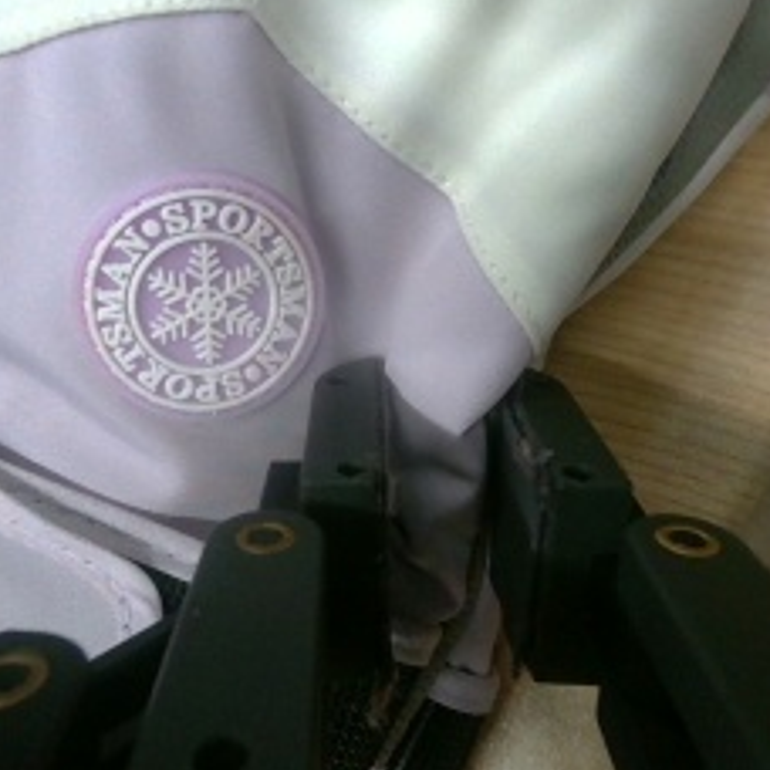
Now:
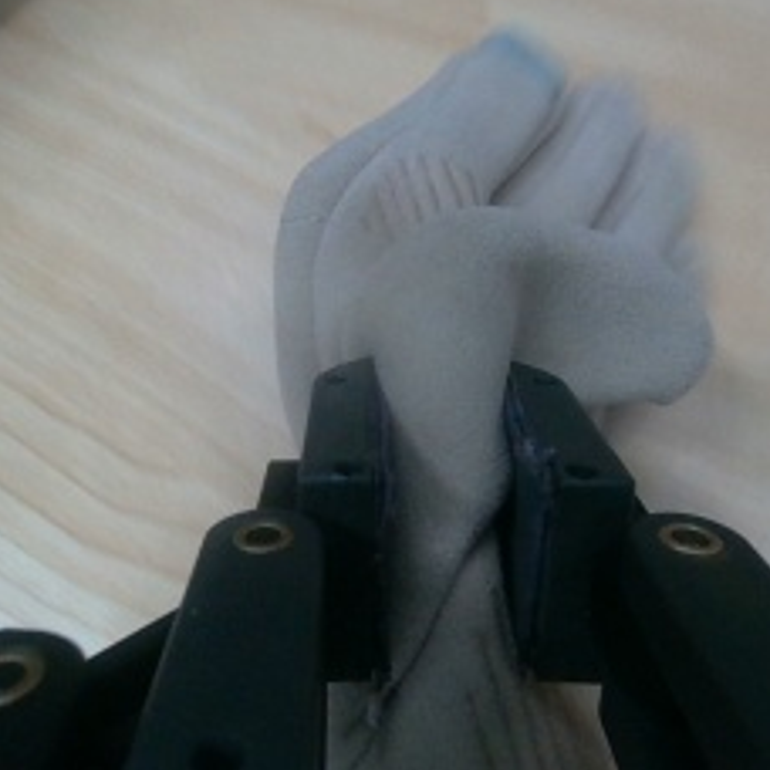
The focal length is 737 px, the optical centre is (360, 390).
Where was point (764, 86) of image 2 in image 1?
out of view
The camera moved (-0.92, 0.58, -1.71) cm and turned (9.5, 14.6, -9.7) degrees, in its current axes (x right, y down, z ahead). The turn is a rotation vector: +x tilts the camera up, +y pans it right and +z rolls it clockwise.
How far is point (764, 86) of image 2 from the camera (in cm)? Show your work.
Match in image 1: out of view, so can't triangulate
Depth by eye ≈ 18.0 cm
